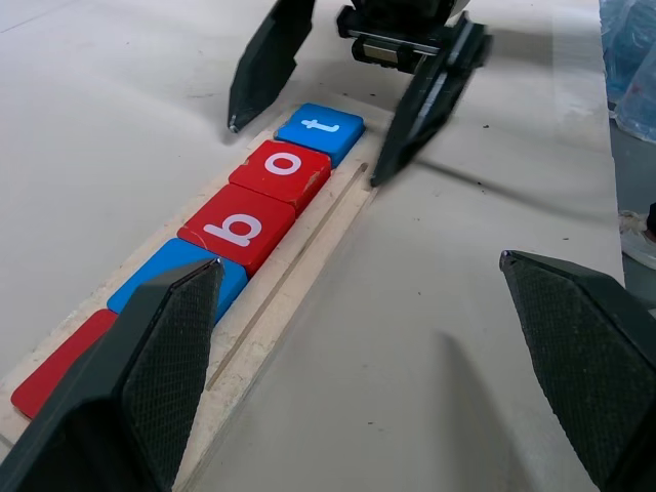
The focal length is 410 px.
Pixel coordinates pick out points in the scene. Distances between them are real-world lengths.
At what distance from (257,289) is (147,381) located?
6.4cm

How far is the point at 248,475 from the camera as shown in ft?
0.310

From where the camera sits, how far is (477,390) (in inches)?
4.32

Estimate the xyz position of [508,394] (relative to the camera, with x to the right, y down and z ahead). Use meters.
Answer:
(0.049, 0.040, 0.109)

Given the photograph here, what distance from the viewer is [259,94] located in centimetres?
18.9

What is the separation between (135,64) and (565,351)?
0.260 meters

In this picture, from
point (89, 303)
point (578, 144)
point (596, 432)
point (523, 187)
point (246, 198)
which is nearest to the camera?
point (596, 432)

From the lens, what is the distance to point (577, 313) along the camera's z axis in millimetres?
72

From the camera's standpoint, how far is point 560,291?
0.077 m

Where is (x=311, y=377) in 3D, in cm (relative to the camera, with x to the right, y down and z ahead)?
(-0.5, 3.6, 11.1)

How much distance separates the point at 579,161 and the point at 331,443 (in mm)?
163

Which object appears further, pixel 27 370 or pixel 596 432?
pixel 27 370

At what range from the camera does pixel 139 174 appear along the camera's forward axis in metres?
0.171

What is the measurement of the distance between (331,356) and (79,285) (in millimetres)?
86

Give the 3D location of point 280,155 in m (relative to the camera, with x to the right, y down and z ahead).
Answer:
(-0.019, -0.037, 0.162)

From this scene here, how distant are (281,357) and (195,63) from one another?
0.198 metres

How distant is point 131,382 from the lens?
0.058 m

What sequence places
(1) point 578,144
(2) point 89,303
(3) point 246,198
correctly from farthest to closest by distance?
(1) point 578,144 → (3) point 246,198 → (2) point 89,303

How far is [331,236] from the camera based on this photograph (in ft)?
0.467

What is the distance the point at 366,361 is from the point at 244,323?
0.037 m

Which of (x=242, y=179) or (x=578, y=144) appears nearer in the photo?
(x=242, y=179)

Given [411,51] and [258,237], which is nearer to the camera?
[258,237]

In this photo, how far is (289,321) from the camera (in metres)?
0.119
